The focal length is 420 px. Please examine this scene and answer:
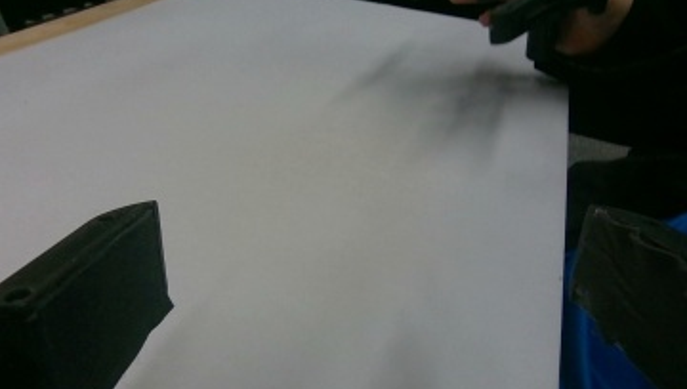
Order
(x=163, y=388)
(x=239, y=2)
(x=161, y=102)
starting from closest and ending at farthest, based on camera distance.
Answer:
1. (x=163, y=388)
2. (x=161, y=102)
3. (x=239, y=2)

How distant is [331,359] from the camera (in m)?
0.189

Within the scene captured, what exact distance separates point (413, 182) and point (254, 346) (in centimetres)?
15.8

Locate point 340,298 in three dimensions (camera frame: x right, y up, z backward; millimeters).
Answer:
(-2, -54, -214)

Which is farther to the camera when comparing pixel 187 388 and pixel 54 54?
pixel 54 54

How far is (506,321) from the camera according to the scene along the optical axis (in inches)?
8.45

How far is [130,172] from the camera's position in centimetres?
27.1

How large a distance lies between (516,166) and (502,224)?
0.223 ft

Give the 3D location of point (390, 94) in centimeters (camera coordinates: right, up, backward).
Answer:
(4.3, 9.2, -38.6)

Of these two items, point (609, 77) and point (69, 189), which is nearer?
point (69, 189)

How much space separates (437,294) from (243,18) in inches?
16.54

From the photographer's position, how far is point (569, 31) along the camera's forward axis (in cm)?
37.6

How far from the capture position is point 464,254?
9.70 inches

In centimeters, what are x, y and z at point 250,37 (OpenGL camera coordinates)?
(-10.3, 17.5, -45.9)

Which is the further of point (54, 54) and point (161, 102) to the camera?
point (54, 54)

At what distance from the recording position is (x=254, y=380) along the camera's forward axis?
0.178m

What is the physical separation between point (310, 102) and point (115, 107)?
0.523 ft

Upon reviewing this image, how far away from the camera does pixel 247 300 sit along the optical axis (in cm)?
20.7

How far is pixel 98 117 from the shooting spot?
1.039 ft

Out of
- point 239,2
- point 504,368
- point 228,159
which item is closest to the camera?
point 504,368

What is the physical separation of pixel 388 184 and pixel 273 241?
93mm

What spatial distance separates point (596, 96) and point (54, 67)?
515 millimetres

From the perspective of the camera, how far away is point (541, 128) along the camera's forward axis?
362 millimetres
